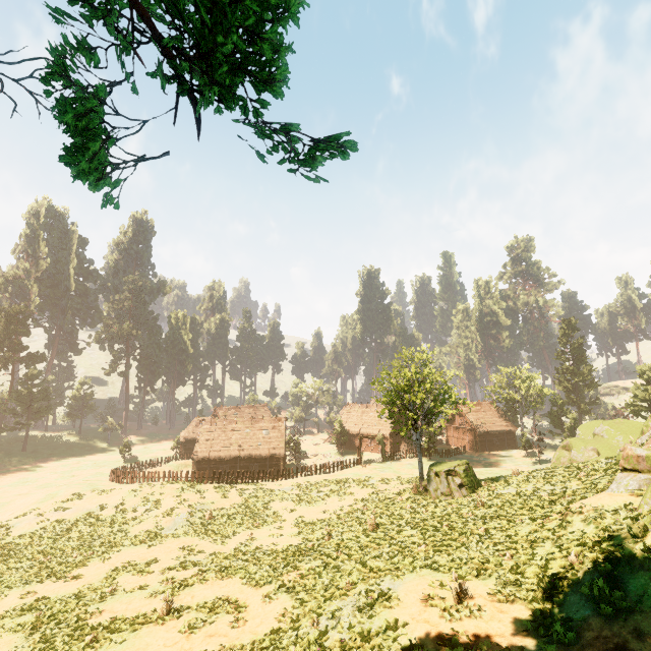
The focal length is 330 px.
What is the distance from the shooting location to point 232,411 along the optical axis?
2635 inches

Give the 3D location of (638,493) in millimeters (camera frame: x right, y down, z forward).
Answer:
(11321, 6093, 11781)

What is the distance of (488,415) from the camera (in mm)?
57781

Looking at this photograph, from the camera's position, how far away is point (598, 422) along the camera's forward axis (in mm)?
34562

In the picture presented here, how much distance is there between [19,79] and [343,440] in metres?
58.3

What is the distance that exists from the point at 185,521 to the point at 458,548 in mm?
20886

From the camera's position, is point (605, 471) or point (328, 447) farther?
point (328, 447)

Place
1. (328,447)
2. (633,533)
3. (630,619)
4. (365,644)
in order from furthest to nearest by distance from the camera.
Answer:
1. (328,447)
2. (365,644)
3. (633,533)
4. (630,619)

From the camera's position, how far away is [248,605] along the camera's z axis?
44.1 ft

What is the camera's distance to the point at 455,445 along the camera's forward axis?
5931cm

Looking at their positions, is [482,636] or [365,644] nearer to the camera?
[482,636]

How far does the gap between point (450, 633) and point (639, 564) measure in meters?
5.06

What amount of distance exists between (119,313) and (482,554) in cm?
8392

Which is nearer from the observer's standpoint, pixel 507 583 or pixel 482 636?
pixel 482 636

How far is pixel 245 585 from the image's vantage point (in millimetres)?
15039

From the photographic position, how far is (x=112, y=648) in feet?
38.6

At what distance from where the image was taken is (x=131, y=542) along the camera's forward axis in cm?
2206

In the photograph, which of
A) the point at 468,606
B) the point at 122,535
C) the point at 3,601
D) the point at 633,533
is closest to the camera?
the point at 633,533

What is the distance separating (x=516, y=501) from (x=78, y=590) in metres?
23.6

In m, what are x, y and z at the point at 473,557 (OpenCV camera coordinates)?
(5.85, 9.19, 12.88)

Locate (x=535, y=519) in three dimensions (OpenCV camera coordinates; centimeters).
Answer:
(966, 892, 1498)

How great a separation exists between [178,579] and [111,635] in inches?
164

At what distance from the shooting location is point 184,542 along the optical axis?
72.6 feet
